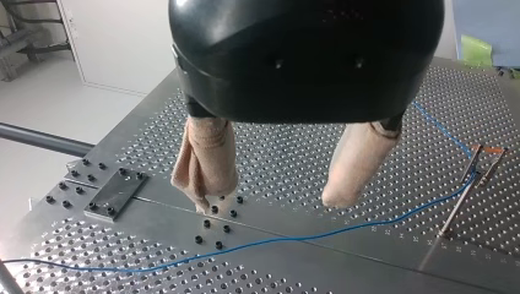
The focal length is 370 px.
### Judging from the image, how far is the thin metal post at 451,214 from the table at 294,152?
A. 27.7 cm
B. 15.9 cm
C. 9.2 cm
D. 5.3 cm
A

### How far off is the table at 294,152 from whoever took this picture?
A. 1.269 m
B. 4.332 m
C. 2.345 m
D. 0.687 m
D

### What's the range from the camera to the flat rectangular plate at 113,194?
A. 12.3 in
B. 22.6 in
B

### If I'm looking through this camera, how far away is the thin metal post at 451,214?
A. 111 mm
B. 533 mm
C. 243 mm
B

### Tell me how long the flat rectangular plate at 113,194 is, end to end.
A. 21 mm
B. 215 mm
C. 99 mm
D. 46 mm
C

